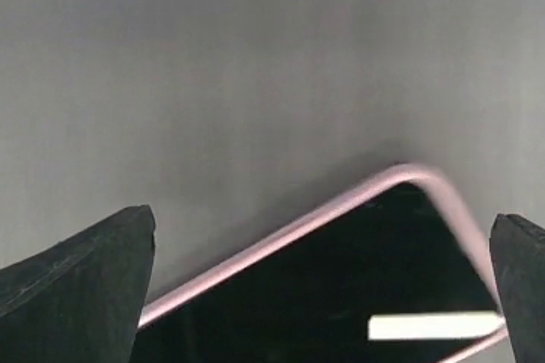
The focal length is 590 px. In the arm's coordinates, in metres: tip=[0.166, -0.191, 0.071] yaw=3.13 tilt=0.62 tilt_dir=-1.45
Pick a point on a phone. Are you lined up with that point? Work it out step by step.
Phone: at (253, 356)
Spot straight below the gripper: (340, 161)
Error right in the image ≈ -0.031 m
Error up in the image ≈ -0.076 m
Image right, in the arm's axes = (cos(yaw), sin(yaw)) = (cos(3.13), sin(3.13)) = (-1.000, 0.012)
Image up, in the arm's axes = (-sin(yaw), cos(yaw)) = (-0.012, -1.000)
Move = error right × image right + error up × image up = -0.031 × (-1.000, 0.012) + (-0.076) × (-0.012, -1.000) = (0.032, 0.076) m
New position = tip + move = (0.166, -0.191) + (0.032, 0.076) = (0.198, -0.115) m
Distance to move = √(0.032² + 0.076²) = 0.082 m
Lined up (within 0.02 m)? 0.082 ≥ 0.02, so no
